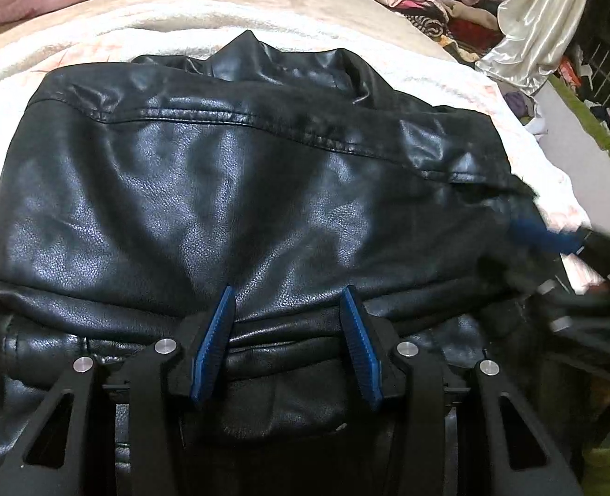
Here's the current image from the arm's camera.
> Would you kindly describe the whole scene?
A shiny garment is laid out folded on a light, fluffy blanket, with a gripper reaching over it from the bottom of the view. Another blurry gripper-like object appears at the right edge. Behind them, assorted fabrics and a hanging satiny cloth can be seen towards the top right.
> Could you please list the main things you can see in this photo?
I can see a folded leather-look jacket on a pale blanket, gripper fingers in the foreground, and some piled fabrics in the background.
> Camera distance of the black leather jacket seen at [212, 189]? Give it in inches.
4.7 inches.
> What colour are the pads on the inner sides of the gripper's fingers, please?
The pads are blue.
